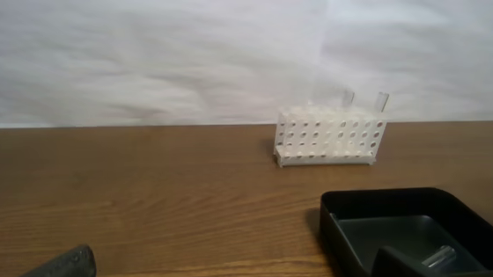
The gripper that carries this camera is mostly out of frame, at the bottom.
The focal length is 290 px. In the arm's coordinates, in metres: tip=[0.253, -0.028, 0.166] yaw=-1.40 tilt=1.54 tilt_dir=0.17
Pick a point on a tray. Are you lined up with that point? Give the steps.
Tray: at (387, 233)
Spot straight below the gripper: below the picture
Gap right in the picture ≈ 0.194 m
Gap up in the picture ≈ 0.219 m
Picture right, in the arm's axes = (cos(yaw), sin(yaw)) = (cos(-1.40), sin(-1.40)) = (0.170, -0.985)
Picture up, in the arm's axes = (-sin(yaw), cos(yaw)) = (0.985, 0.170)
Move = gap right × picture right + gap up × picture up = 0.194 × (0.170, -0.985) + 0.219 × (0.985, 0.170) = (0.249, -0.154) m
Goal = tip + move = (0.253, -0.028) + (0.249, -0.154) = (0.502, -0.182) m
Distance to move = √(0.249² + (-0.154)²) = 0.293 m
Lined up (within 0.02 m)? 0.293 ≥ 0.02, so no
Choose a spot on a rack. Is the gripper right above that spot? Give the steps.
Rack: at (330, 136)
Spot straight below the gripper: below the picture
Gap right in the picture ≈ 0.148 m
Gap up in the picture ≈ 0.389 m
Picture right, in the arm's axes = (cos(yaw), sin(yaw)) = (cos(-1.40), sin(-1.40)) = (0.170, -0.985)
Picture up, in the arm's axes = (-sin(yaw), cos(yaw)) = (0.985, 0.170)
Move = gap right × picture right + gap up × picture up = 0.148 × (0.170, -0.985) + 0.389 × (0.985, 0.170) = (0.408, -0.080) m
Goal = tip + move = (0.253, -0.028) + (0.408, -0.080) = (0.661, -0.108) m
Distance to move = √(0.408² + (-0.080)²) = 0.416 m
Lined up (within 0.02 m)? 0.416 ≥ 0.02, so no
